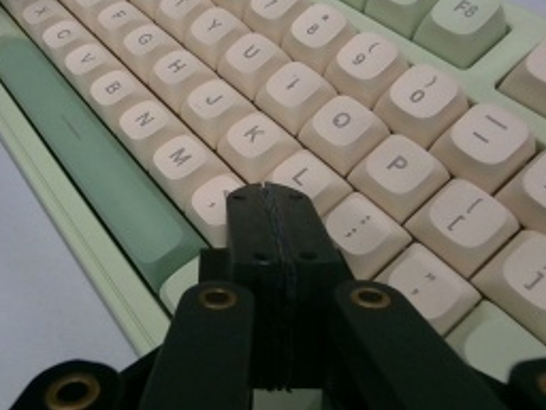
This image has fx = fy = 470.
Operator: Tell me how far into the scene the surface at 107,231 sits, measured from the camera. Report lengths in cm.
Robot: 12.6 centimetres
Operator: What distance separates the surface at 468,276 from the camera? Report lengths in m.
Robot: 0.107 metres
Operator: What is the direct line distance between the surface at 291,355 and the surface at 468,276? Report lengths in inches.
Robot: 2.1 inches
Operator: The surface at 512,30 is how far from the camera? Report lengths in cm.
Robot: 13.5 centimetres
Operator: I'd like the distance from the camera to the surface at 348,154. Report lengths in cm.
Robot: 12.1 centimetres
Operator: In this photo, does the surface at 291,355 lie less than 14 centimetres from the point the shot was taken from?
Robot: yes
